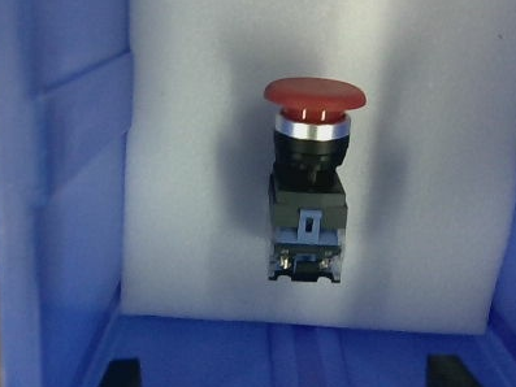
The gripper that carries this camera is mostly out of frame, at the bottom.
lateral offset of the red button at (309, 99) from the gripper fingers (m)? right 0.015
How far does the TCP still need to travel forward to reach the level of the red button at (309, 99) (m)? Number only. 0.072
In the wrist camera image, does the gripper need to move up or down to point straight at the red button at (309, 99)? up
